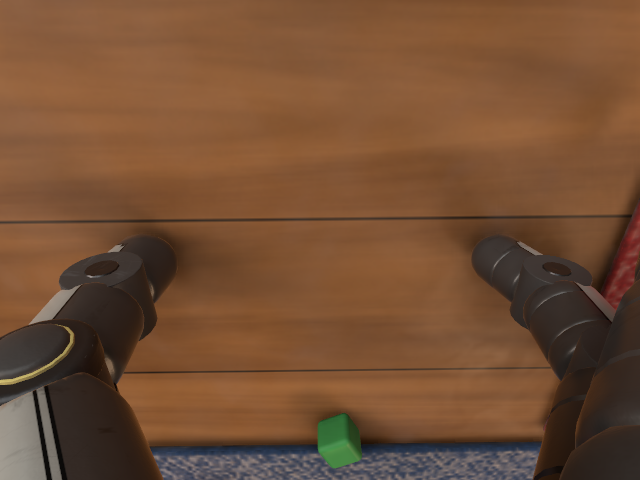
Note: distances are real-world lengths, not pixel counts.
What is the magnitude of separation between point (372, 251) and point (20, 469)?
5.20 inches

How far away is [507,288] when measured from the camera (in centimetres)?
13.9

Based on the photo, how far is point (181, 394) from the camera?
209mm

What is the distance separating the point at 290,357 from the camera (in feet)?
0.646

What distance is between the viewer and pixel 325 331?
0.189m

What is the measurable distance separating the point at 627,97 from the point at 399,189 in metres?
0.089

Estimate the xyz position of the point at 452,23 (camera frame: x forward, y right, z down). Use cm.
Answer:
(12.6, 4.5, -7.3)

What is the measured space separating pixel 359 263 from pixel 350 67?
0.082 meters

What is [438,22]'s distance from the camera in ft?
0.413

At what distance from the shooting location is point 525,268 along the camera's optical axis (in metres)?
0.130

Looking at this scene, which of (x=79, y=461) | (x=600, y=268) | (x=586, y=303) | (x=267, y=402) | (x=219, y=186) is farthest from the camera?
(x=267, y=402)

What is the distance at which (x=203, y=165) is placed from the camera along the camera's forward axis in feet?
0.486

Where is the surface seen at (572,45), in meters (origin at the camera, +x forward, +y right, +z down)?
(0.130, 0.088, -0.068)

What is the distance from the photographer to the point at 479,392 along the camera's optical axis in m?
0.211

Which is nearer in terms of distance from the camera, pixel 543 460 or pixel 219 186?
pixel 543 460

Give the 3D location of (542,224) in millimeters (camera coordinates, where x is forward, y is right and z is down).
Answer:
(162, 97, -7)

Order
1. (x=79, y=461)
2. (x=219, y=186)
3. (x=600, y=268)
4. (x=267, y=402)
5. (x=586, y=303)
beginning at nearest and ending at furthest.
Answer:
(x=79, y=461)
(x=586, y=303)
(x=219, y=186)
(x=600, y=268)
(x=267, y=402)

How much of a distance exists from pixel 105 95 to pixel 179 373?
5.57 inches

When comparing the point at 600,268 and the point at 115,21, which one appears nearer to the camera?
the point at 115,21

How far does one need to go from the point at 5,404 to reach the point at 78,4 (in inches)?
4.79

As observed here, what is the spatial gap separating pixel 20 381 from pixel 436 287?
0.506 feet

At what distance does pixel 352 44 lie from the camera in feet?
0.422

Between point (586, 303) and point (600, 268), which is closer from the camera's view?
point (586, 303)
